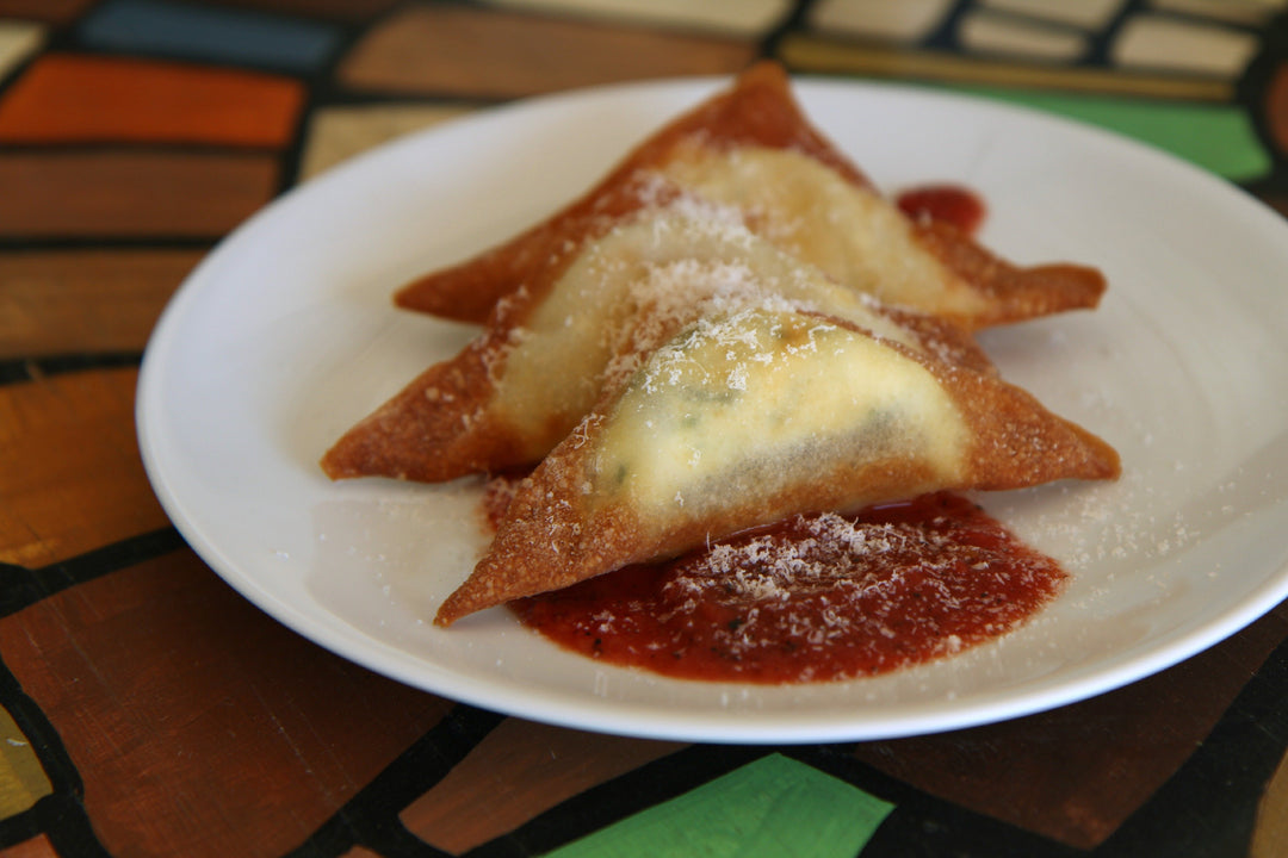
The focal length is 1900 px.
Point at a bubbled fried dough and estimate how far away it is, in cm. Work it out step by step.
Location: (781, 211)
Endpoints: (404, 288), (1100, 278)
Apparent size = √((1100 − 404)² + (288 − 278)²) = 696 px
True size ≈ 12.3 cm
Distance from the camera = focal length × true size / apparent size = 1900 × 12.3 / 696 = 33.6 cm
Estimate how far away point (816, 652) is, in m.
0.26
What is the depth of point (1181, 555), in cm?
27.3
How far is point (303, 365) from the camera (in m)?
0.33
